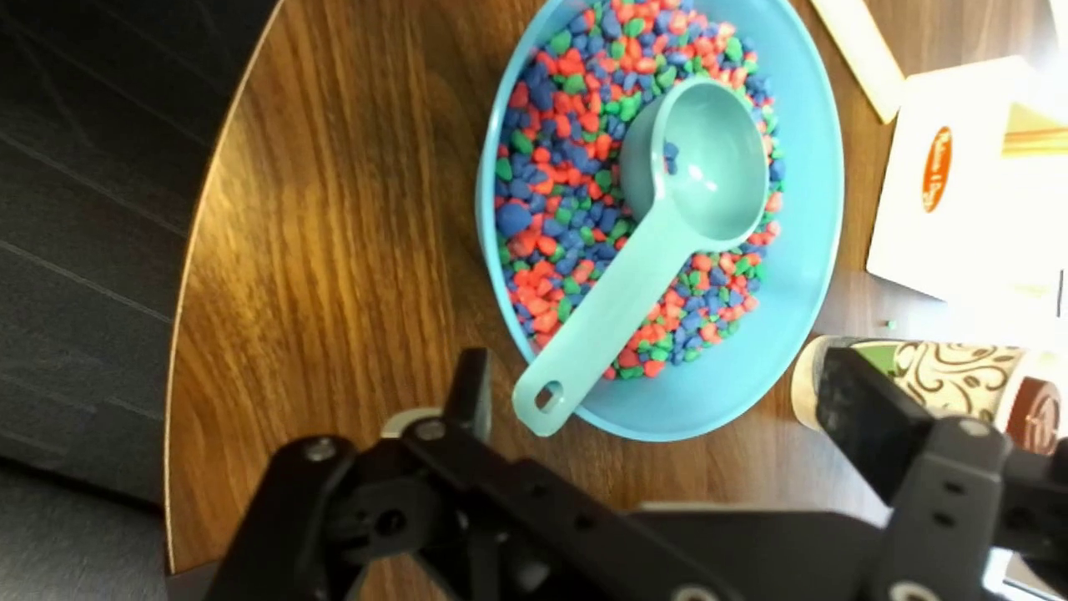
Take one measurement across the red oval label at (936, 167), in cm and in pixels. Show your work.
True span ≈ 5.4 cm
Endpoints: (929, 212), (944, 126)
Span in pixels = sqrt((944 - 929)^2 + (212 - 126)^2) = 87 px
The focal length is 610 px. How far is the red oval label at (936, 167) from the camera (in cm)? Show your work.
Depth = focal length * true span / span in pixels = 610 * 5.4 / 87 = 37.9 cm
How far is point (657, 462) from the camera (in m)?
0.317
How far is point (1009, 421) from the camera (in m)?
0.287
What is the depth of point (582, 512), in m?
0.086
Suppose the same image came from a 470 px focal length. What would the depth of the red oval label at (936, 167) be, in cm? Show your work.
Depth = focal length * true span / span in pixels = 470 * 5.4 / 87 = 29.2 cm
